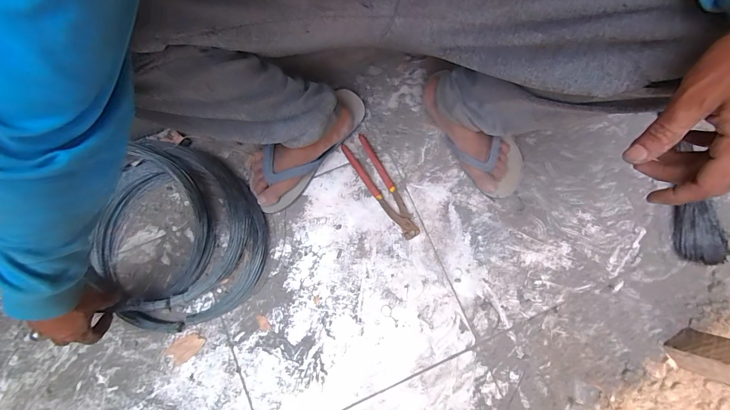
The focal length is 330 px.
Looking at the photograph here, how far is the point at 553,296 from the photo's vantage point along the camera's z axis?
60.9 centimetres

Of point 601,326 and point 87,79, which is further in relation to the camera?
point 601,326

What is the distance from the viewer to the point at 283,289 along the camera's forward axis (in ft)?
1.938

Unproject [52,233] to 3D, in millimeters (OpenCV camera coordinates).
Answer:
(-294, 27, 312)

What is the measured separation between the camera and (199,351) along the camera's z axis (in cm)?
56.1

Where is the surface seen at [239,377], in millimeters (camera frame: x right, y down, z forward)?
(-211, 289, 558)

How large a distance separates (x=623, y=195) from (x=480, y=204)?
0.290 m

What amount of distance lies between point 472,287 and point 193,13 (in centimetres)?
57.0

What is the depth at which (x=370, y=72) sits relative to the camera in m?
0.678

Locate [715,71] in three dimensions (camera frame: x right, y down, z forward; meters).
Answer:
(0.242, -0.092, 0.229)

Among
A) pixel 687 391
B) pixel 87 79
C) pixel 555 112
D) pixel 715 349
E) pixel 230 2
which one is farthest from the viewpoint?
pixel 687 391

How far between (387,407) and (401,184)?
0.390m

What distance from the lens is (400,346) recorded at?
58.1 centimetres

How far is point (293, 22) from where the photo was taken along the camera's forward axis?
34.6 centimetres

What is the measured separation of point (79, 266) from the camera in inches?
14.48

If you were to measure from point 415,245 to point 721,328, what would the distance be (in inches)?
22.72

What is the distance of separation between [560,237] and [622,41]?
1.354 ft

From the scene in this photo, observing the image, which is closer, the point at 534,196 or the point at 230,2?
the point at 230,2

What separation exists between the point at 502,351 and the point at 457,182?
0.315m

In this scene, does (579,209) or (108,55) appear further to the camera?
(579,209)

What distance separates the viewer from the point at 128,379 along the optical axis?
1.790ft

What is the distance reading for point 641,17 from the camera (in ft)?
0.960

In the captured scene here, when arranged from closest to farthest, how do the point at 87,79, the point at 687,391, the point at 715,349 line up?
1. the point at 87,79
2. the point at 715,349
3. the point at 687,391
